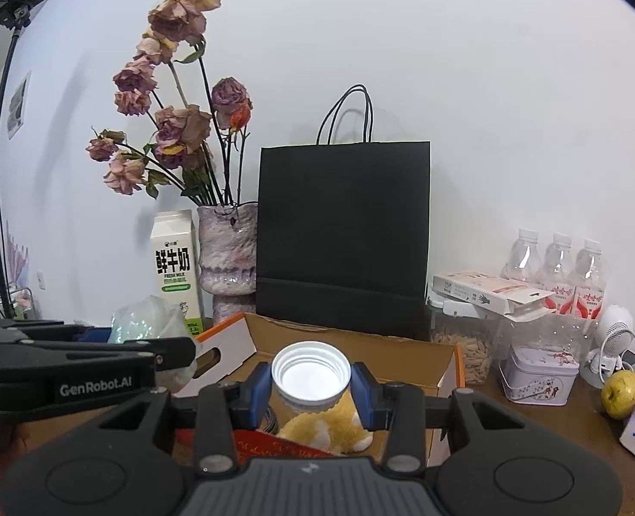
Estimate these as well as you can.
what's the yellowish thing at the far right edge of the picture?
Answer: a piece of fruit
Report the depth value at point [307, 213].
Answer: Approx. 44.8 cm.
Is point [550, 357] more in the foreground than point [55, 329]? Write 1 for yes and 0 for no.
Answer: 0
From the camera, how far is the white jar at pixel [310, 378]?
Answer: Approx. 14.1 cm.
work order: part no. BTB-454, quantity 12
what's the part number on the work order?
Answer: the part number is BTB-454.
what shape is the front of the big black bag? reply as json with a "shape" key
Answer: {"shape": "rectangle"}
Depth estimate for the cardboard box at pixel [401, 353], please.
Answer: Approx. 40.3 cm.
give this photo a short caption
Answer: robot gripper over a cluttered table
